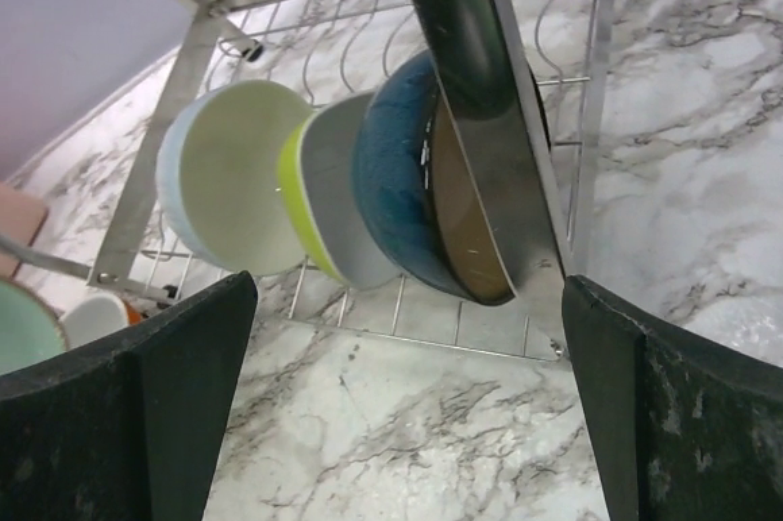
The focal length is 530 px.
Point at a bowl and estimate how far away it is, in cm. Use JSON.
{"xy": [315, 168], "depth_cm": 26.2}
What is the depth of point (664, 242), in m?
0.291
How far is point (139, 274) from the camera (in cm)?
50.5
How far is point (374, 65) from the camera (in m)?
0.456
